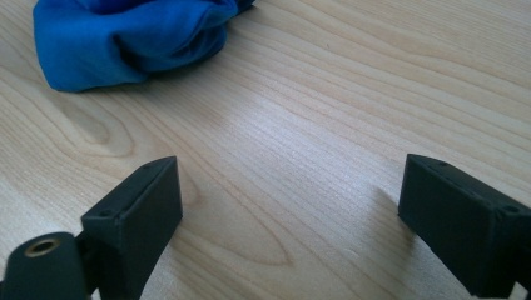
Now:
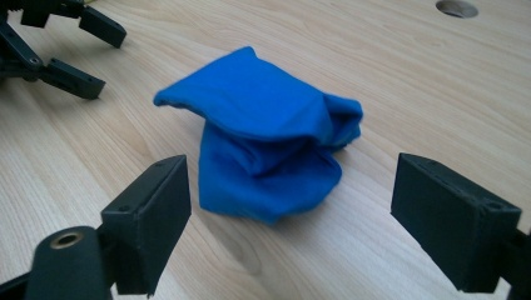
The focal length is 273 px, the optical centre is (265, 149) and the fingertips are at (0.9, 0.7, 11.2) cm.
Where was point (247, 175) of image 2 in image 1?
[85, 11]
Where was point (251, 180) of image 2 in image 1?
[89, 15]
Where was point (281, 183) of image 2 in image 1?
[131, 14]
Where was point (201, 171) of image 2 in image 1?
[36, 29]
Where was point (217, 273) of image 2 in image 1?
[69, 161]
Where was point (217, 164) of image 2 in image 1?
[51, 11]
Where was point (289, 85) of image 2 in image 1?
out of view
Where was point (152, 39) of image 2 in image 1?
out of view
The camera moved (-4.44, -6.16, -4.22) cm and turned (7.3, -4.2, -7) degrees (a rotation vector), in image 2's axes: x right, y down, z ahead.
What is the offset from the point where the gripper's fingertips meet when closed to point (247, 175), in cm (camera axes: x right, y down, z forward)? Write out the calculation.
Match in image 1: (85, 11)
Lens distortion: small
With the camera's turn undone = (85, 11) rotated by (-7.3, 4.2, 7) degrees = (135, 39)
Disparity in y = 39 - 175 = -136 px
Pixels from centre = 39 - 149 = -110 px
Depth = (focal length * move down - pixels from centre * move ahead) / disparity = (273 * (-6.16) - (-110) * (-4.22)) / (-136) = (-1681.68 - 464.2) / (-136) = -2145.88 / (-136) = 15.8 cm
Right of the camera = (x - centre x) * depth / focal length = (247 - 265) * 15.8 / 273 = -1.0 cm
Down from the camera = (y - centre y) * depth / focal length = (175 - 149) * 15.8 / 273 = 1.5 cm
From the fingertips = (right, down, depth) - fingertips = (-1.0, 1.5, 15.8) - (0.9, 0.7, 11.2) = (-1.9, 0.8, 4.6) cm
Between the fingers? no
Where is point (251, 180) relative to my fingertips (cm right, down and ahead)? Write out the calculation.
Match in image 1: (89, 15)
Lens distortion: small
With the camera's turn undone = (89, 15) rotated by (-7.3, 4.2, 7) degrees = (138, 43)
Disparity in y = 43 - 180 = -137 px
Pixels from centre = 43 - 149 = -106 px
Depth = (focal length * move down - pixels from centre * move ahead) / disparity = (273 * (-6.16) - (-106) * (-4.22)) / (-137) = (-1681.68 - 447.32) / (-137) = -2129 / (-137) = 15.5 cm
Right of the camera = (x - centre x) * depth / focal length = (251 - 265) * 15.5 / 273 = -0.8 cm
Down from the camera = (y - centre y) * depth / focal length = (180 - 149) * 15.5 / 273 = 1.8 cm
From the fingertips = (right, down, depth) - fingertips = (-0.8, 1.8, 15.5) - (0.9, 0.7, 11.2) = (-1.7, 1.1, 4.3) cm
Between the fingers? no
